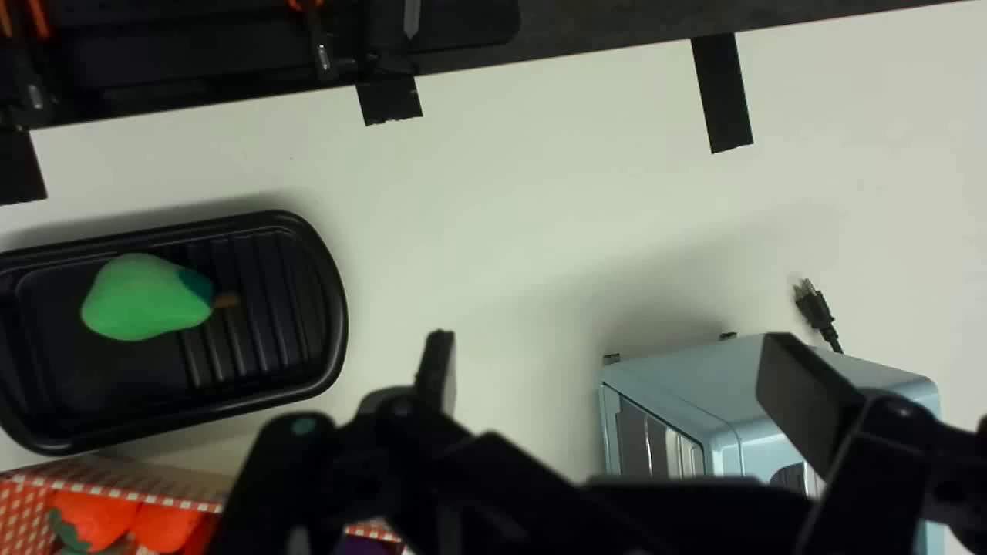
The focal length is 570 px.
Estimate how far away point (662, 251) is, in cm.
55.7
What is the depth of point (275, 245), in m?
0.460
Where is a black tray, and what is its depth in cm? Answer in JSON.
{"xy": [101, 391], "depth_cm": 43.8}
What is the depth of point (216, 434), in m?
0.467
